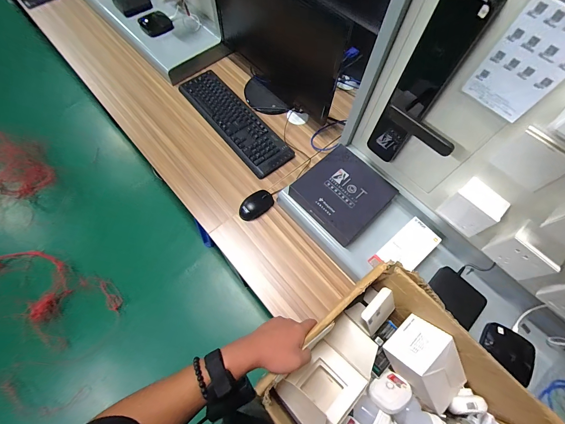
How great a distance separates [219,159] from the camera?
85.9cm

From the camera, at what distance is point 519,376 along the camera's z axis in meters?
0.580

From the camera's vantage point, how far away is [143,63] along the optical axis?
1.060m

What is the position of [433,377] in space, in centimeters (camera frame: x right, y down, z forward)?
(26.2, 28.6, 47.5)

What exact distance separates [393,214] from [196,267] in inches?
45.81

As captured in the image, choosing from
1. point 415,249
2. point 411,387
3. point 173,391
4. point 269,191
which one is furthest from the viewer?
point 269,191

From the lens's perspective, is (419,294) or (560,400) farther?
(560,400)

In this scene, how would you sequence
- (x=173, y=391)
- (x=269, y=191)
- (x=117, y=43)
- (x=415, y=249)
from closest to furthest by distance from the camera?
(x=173, y=391) < (x=415, y=249) < (x=269, y=191) < (x=117, y=43)

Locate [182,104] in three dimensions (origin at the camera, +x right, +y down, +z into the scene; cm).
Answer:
(-35.5, -38.3, 97.1)

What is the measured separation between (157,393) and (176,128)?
0.806 meters

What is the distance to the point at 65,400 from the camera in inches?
50.74

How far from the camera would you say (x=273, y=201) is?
797mm

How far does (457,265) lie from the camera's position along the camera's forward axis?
2.205 ft

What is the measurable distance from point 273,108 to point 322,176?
0.395m

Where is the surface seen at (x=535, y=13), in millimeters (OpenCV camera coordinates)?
(326, -256, 353)

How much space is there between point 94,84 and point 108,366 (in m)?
1.333

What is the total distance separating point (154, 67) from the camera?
1015 millimetres

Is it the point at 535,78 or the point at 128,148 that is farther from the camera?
the point at 128,148

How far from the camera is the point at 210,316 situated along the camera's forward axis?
155.5cm

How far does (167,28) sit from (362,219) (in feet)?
3.337

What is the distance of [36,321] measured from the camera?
1.341 m

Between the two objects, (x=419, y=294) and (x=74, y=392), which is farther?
(x=74, y=392)

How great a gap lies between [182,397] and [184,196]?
56.0cm
